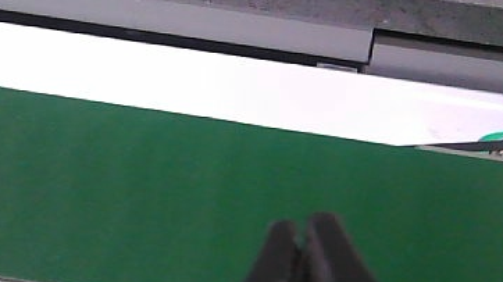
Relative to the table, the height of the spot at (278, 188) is 7.0 cm.
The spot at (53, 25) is 0.0 cm above the table.
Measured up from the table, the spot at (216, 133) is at 7.1 cm.
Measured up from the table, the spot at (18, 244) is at 7.1 cm.
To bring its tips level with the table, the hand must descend 28.3 cm.
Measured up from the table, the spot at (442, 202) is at 7.0 cm.
